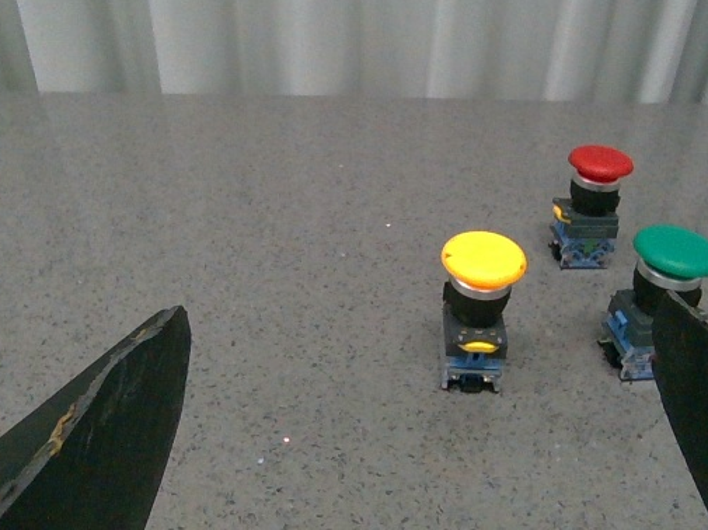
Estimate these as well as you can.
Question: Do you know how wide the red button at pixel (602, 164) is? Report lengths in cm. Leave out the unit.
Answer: 3.7

